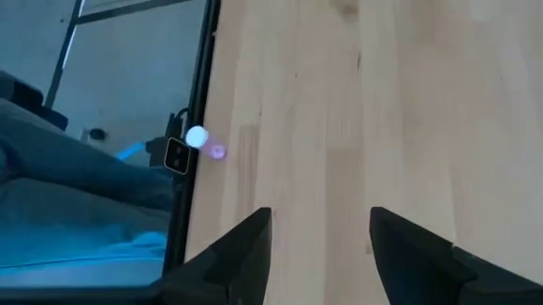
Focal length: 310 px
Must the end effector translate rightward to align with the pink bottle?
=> no
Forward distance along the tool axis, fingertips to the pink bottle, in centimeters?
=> 27.1cm
